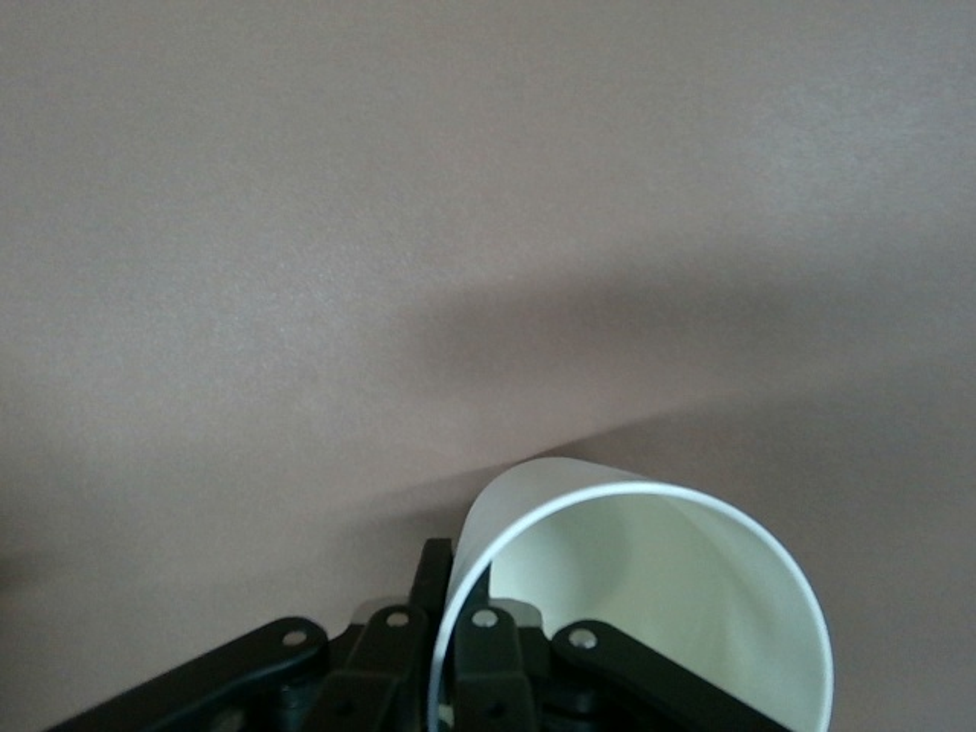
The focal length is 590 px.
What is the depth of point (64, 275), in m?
0.189
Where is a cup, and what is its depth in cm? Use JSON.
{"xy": [581, 540], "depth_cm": 19.2}
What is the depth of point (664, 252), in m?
0.187
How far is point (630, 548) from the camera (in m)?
0.187
